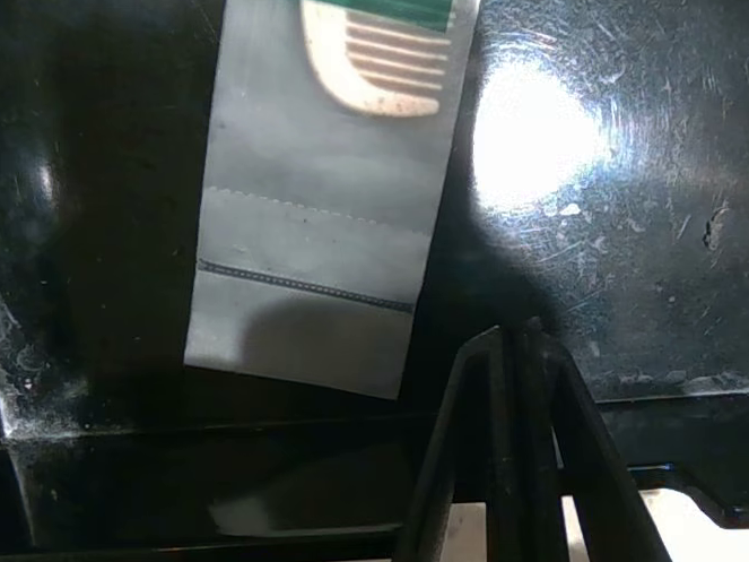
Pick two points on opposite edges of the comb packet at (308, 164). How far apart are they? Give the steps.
Physical size ≈ 4.3 cm
Edges: (207, 147), (442, 187)
Size in the image = √((442 - 207)² + (187 - 147)²) = 238 px
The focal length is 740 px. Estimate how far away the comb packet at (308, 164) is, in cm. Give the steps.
Distance = focal length · physical size / size in the image = 740 · 4.3 / 238 = 13.4 cm
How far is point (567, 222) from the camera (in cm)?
13.8
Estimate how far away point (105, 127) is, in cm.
12.8
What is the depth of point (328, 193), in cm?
13.6
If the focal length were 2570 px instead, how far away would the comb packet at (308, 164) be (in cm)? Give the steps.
Distance = focal length · physical size / size in the image = 2570 · 4.3 / 238 = 46.4 cm
